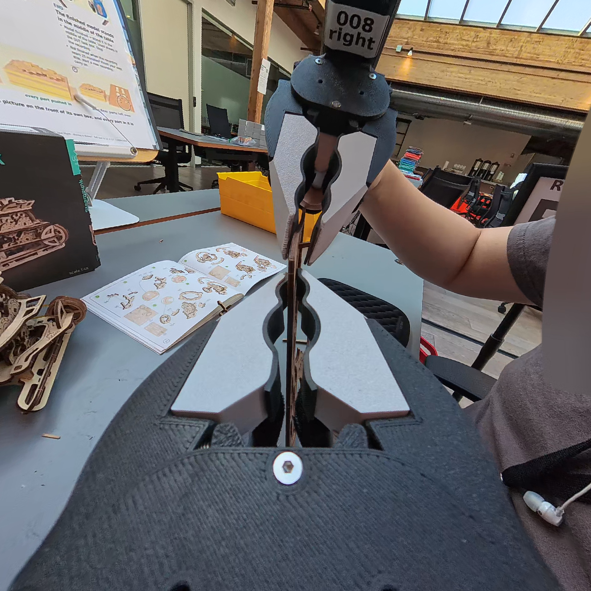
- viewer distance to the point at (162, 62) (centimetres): 395.9
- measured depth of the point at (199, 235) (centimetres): 54.8
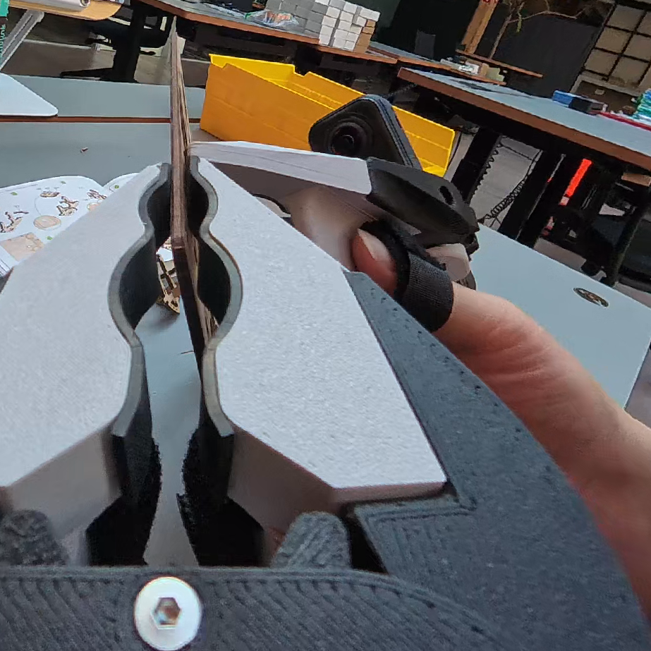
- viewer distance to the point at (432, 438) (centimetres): 7.8
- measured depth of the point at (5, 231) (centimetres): 35.5
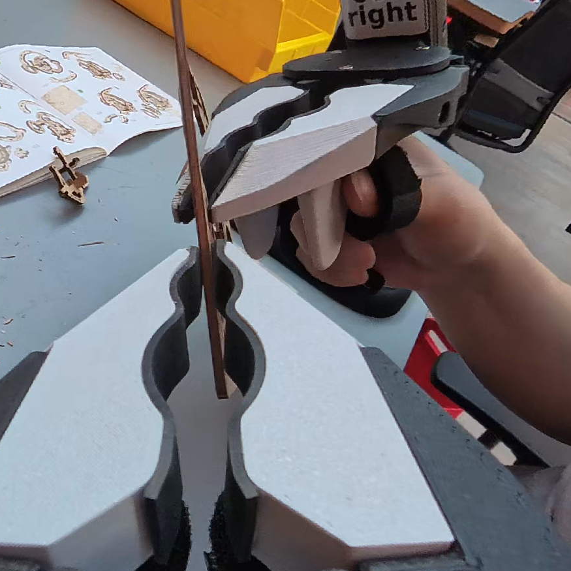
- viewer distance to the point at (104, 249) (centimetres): 32.4
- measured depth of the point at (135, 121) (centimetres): 43.4
